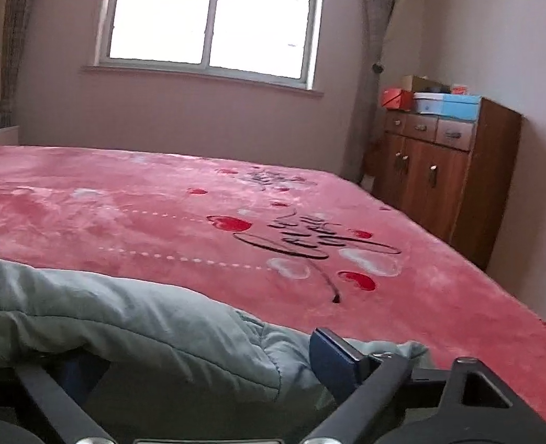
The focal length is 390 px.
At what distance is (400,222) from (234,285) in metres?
0.47

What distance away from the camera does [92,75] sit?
1.96m

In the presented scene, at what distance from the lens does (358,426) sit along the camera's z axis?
0.07 metres

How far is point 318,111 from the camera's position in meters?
2.25

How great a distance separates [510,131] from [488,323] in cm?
131.6

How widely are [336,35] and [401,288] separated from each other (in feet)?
6.83

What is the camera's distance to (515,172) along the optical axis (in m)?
1.43

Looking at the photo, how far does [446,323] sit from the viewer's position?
0.40m

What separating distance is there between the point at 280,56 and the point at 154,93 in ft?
2.58

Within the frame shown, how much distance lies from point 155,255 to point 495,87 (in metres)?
1.76

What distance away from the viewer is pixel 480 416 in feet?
0.21

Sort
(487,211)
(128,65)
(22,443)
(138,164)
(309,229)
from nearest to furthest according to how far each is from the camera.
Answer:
1. (22,443)
2. (309,229)
3. (138,164)
4. (487,211)
5. (128,65)

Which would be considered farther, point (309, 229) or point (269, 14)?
point (269, 14)

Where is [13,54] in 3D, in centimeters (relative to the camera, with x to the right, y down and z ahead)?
(-144.9, -102.0, 174.2)

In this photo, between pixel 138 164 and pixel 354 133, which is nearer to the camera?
pixel 138 164

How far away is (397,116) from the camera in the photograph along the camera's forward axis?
78.43 inches

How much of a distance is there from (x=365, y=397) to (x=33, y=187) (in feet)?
2.55

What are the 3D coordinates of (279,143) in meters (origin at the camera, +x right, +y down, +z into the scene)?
(0.042, -0.461, 2.262)

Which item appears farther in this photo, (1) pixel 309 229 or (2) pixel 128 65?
(2) pixel 128 65

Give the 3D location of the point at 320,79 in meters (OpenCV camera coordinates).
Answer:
(0.297, -0.847, 2.208)

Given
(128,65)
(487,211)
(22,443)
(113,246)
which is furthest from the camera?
(128,65)

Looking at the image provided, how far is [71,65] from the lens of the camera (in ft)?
6.27

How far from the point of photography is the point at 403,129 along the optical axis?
75.71 inches
